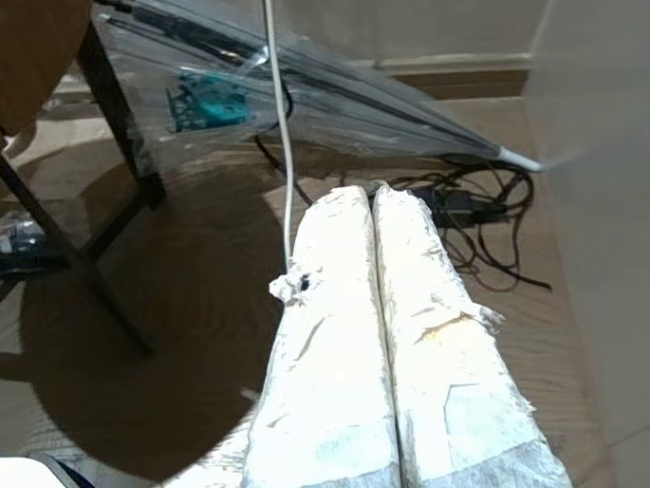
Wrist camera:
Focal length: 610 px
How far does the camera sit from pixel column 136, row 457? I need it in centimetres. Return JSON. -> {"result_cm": 72.7}
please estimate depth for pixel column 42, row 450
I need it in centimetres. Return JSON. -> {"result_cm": 72.9}
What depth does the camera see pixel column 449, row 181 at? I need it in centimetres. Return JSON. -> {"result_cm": 82.3}
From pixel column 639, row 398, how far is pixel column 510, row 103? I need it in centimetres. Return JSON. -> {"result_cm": 48.2}
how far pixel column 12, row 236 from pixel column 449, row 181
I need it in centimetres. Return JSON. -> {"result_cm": 59.4}
